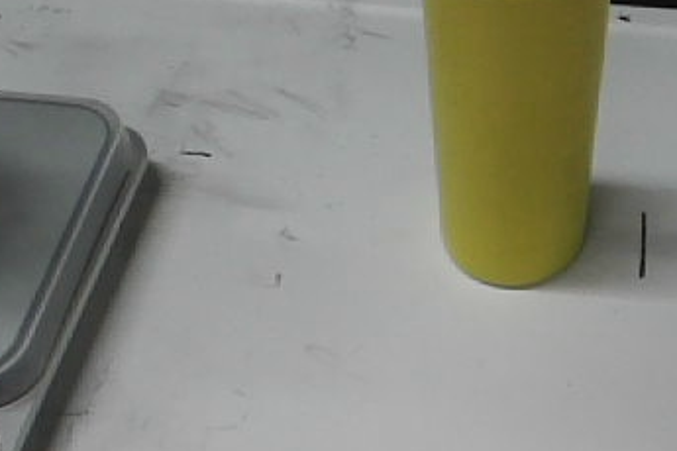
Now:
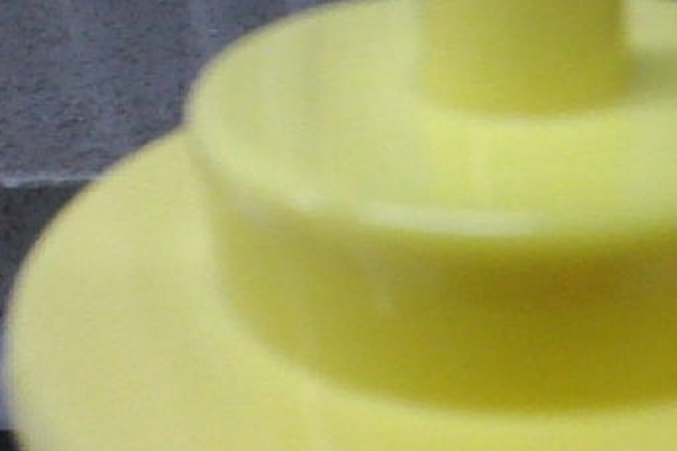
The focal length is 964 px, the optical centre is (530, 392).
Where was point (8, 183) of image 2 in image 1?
out of view
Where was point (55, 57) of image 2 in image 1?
out of view
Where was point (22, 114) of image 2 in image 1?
out of view
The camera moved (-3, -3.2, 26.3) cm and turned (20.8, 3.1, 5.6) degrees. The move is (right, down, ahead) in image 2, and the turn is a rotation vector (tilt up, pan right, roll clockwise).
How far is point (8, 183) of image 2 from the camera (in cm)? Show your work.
Same point in image 1: out of view, so can't triangulate
Depth by eye ≈ 23.5 cm
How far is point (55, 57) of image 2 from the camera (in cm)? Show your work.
Same point in image 1: out of view, so can't triangulate
Depth by eye ≈ 31.3 cm
